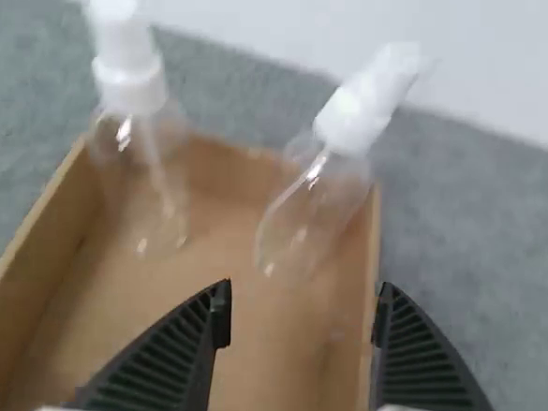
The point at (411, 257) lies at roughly 29.9 centimetres from the camera.
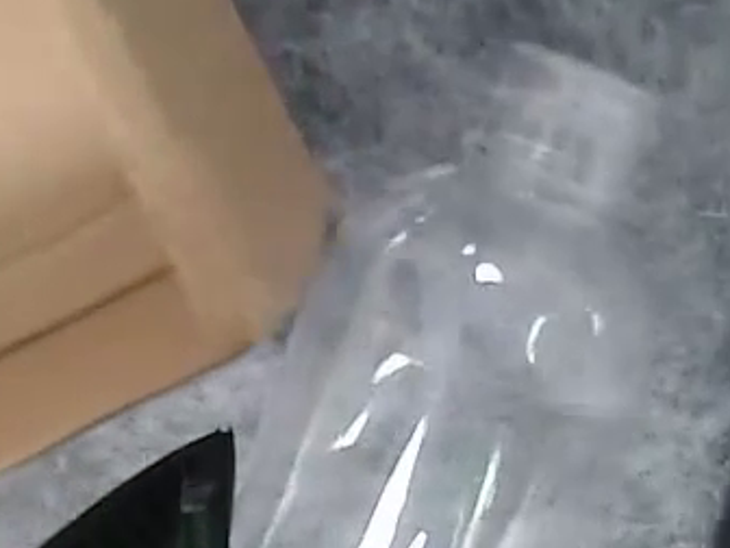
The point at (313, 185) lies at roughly 13.6 centimetres from the camera.
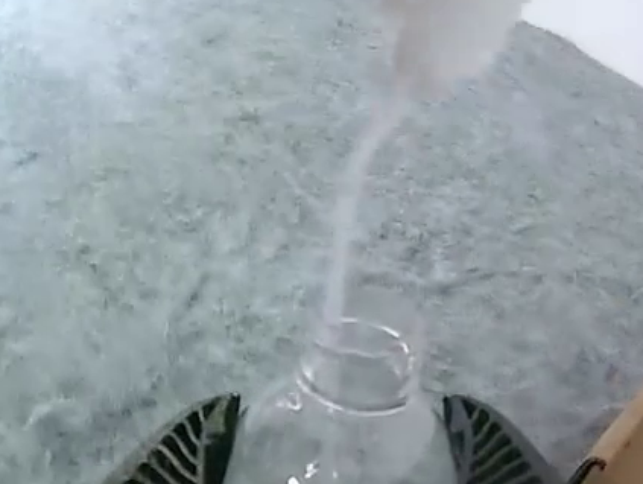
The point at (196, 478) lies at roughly 10.7 centimetres from the camera.
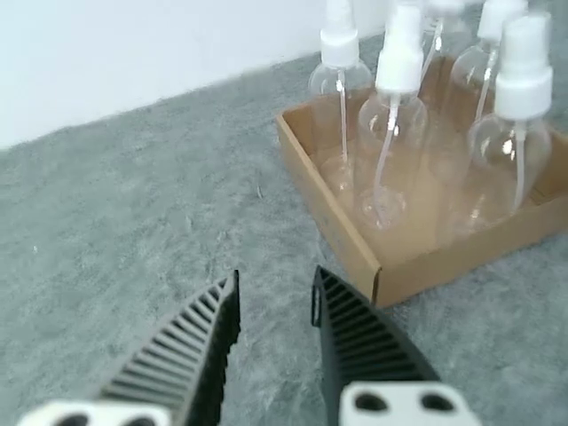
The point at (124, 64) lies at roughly 43.8 centimetres from the camera.
